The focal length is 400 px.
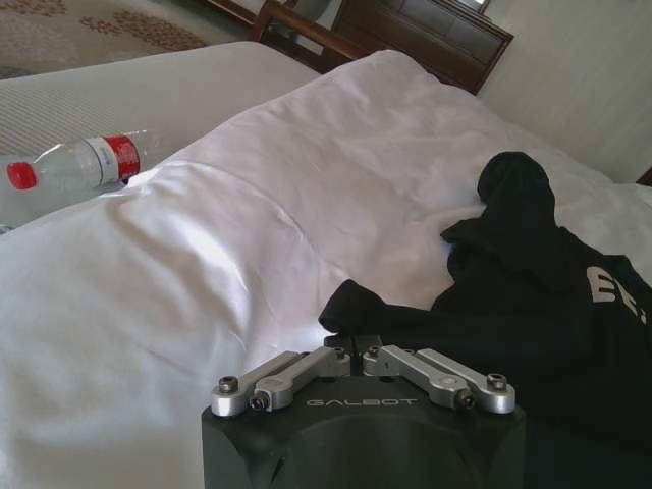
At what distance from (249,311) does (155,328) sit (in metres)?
0.07

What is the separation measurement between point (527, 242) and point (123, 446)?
0.47 m

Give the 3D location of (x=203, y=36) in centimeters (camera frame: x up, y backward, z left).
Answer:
(148.4, -276.5, 86.4)

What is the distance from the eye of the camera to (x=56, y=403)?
0.18 m

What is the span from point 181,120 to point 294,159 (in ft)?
1.70

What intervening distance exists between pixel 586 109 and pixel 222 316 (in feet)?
12.30

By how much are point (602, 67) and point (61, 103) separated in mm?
3590

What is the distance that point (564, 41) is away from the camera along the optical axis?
296.9 cm

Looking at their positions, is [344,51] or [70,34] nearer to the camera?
[344,51]

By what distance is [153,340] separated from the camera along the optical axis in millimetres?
226

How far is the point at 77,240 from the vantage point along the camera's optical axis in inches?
9.50

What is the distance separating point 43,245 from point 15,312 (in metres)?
0.05

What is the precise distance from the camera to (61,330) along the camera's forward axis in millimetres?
199

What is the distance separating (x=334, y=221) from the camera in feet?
1.29

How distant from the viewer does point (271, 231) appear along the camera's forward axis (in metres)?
0.33

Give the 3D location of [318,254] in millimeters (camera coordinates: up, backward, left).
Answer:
(-4, -363, 9)

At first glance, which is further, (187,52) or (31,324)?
(187,52)

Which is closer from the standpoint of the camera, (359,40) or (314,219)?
(314,219)

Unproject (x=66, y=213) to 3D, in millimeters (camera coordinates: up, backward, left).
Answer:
(25, -273, 179)

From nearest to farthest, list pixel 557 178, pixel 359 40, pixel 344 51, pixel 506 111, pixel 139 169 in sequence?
pixel 139 169, pixel 557 178, pixel 344 51, pixel 359 40, pixel 506 111

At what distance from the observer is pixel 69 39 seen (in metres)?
1.90

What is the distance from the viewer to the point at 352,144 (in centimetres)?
57.6

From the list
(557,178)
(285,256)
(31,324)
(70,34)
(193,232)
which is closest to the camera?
(31,324)
